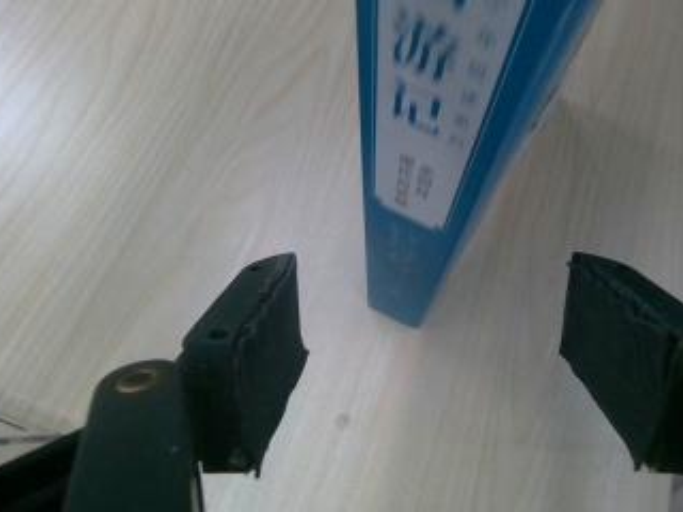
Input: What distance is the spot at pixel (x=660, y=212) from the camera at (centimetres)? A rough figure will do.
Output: I'd estimate 24 centimetres.
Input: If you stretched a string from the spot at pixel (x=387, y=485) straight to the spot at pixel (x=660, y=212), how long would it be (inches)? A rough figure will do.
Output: Somewhere around 8 inches.
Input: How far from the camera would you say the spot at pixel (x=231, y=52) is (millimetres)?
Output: I'd say 297 millimetres.
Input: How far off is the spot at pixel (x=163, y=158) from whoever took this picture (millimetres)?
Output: The depth is 272 millimetres.
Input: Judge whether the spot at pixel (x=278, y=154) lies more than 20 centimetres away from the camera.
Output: Yes
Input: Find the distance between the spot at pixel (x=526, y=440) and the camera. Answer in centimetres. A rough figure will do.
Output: It's 21 centimetres away.
